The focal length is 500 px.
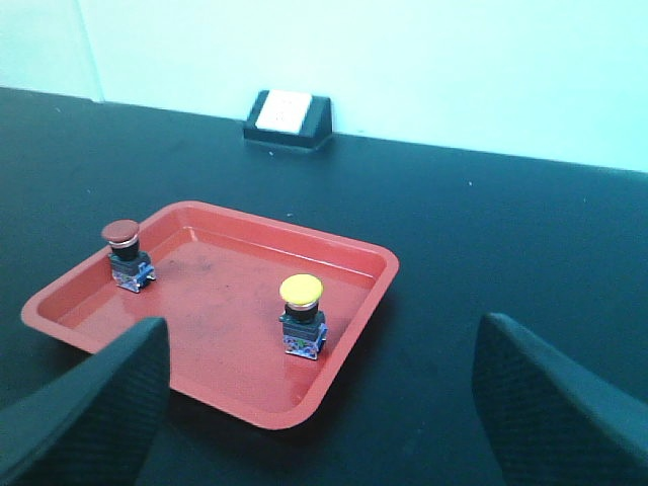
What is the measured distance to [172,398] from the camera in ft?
1.435

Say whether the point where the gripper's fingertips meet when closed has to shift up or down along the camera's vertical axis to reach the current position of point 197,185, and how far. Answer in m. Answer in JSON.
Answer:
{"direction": "up", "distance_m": 0.096}

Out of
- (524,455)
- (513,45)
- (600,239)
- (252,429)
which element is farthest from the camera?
(513,45)

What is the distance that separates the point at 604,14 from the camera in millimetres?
700

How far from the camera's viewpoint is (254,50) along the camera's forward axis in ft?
3.093

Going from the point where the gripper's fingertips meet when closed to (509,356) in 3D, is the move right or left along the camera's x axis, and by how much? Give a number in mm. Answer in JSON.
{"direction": "right", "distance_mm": 37}

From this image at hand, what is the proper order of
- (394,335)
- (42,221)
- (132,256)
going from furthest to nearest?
(42,221) > (132,256) > (394,335)

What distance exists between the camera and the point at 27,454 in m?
0.065

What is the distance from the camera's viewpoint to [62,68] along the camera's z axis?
116.4 cm

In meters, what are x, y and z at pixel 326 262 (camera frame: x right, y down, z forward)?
(0.005, 0.043, 0.603)

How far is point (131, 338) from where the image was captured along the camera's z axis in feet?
0.326

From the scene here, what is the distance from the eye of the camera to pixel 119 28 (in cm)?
104.2

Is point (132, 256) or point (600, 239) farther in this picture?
point (600, 239)

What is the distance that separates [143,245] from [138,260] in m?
0.075

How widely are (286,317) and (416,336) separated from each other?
0.134 m

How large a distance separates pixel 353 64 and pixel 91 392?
862 millimetres

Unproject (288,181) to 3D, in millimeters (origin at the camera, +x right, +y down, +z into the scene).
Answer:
(-55, -73, 800)

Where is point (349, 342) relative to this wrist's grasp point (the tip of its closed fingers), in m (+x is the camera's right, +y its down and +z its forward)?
(0.024, 0.074, 0.330)

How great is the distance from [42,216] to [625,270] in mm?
770

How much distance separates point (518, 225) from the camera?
26.36 inches

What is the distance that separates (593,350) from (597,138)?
0.436 m

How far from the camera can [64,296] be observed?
0.541 meters

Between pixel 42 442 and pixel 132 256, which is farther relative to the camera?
pixel 132 256

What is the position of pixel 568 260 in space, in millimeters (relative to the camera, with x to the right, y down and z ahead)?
(294, 40, 603)

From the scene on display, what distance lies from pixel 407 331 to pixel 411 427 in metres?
0.110

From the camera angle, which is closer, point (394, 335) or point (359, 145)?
point (394, 335)

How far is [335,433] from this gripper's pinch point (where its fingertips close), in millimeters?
320
